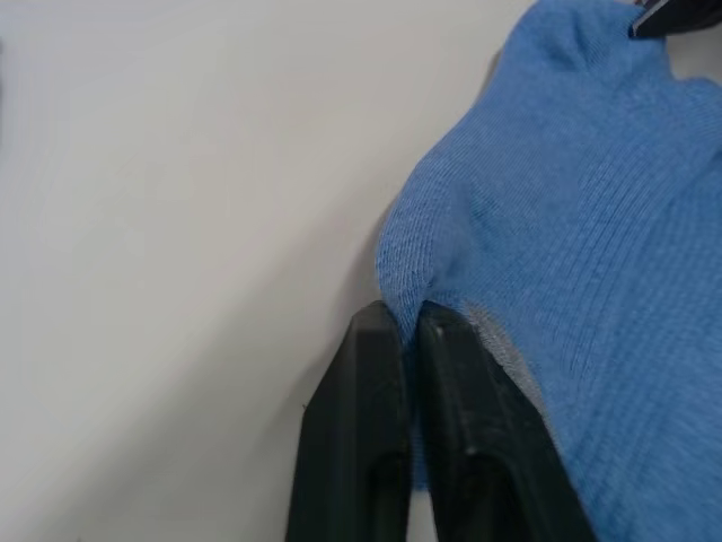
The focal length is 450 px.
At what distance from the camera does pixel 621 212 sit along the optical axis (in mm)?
123

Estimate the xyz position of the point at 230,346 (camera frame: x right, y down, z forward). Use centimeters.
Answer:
(-3.3, 1.9, 11.2)

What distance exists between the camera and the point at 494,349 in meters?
0.09

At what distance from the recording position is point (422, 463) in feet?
0.25

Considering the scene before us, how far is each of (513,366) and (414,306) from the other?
23 mm

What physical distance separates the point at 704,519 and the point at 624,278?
5.5cm

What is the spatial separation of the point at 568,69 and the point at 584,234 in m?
0.07

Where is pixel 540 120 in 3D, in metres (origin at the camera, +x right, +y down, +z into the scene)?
(0.057, -0.047, 0.139)

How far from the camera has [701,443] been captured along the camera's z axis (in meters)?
0.10

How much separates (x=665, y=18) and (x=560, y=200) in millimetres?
104

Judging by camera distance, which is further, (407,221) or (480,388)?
(407,221)

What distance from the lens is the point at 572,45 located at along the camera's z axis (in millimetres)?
158

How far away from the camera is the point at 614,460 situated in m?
0.09

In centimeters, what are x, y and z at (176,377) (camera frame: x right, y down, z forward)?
(-4.5, 2.6, 10.7)

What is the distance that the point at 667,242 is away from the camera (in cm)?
12.2

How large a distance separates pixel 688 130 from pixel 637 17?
54 millimetres

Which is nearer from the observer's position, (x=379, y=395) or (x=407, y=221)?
(x=379, y=395)

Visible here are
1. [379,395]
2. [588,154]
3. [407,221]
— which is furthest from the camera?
[588,154]

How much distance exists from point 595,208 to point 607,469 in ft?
0.22

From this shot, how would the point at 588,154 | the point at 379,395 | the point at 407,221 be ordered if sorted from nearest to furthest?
the point at 379,395 → the point at 407,221 → the point at 588,154

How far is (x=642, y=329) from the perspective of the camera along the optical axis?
0.358 ft

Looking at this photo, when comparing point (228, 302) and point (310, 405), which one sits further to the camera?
point (228, 302)

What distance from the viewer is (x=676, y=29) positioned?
170 millimetres
